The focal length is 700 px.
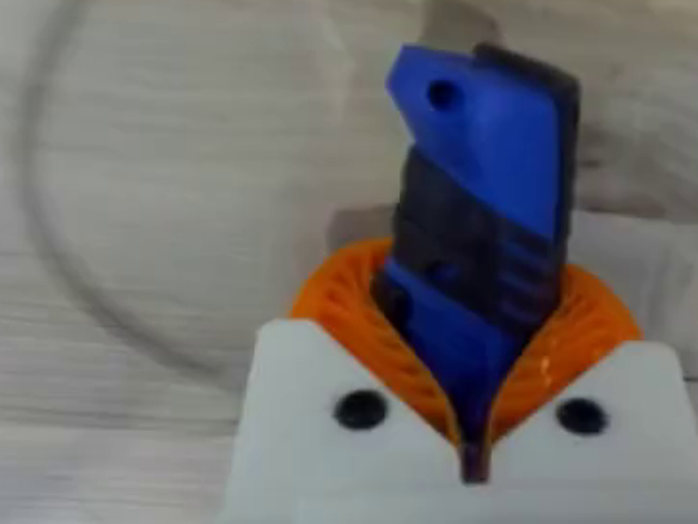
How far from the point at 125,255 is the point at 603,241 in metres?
0.145

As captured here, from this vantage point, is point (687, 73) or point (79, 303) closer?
point (687, 73)

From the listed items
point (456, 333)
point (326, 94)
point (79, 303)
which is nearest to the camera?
point (456, 333)

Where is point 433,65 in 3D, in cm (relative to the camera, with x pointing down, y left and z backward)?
(-4.4, -1.9, -15.5)

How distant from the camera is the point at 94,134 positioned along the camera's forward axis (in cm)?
20.3

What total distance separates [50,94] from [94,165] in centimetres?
2.1

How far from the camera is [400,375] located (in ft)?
0.502

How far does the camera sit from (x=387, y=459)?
0.412 feet

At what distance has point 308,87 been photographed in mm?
195

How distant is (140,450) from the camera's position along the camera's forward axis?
0.248 meters

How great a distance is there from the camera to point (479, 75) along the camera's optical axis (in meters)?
0.152

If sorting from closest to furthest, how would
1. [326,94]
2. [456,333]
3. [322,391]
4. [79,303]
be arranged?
[322,391]
[456,333]
[326,94]
[79,303]

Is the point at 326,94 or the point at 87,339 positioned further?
the point at 87,339

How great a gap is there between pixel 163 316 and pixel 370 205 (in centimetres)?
7.3

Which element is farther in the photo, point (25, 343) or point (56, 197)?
point (25, 343)

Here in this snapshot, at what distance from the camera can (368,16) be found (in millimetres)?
186

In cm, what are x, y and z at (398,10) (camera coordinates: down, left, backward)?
(-6.8, -1.3, -18.5)

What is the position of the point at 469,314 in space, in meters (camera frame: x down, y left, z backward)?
(0.013, -0.029, -0.169)

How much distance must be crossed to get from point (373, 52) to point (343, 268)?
0.061m

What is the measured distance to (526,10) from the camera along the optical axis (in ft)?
0.603

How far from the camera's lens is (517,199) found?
0.159 meters

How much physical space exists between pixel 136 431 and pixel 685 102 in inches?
7.98
